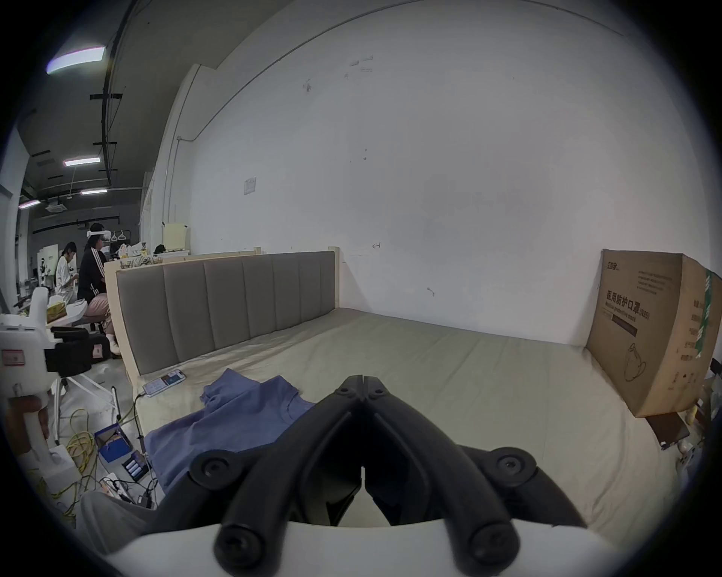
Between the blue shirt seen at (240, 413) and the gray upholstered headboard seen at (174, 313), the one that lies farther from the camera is the gray upholstered headboard.
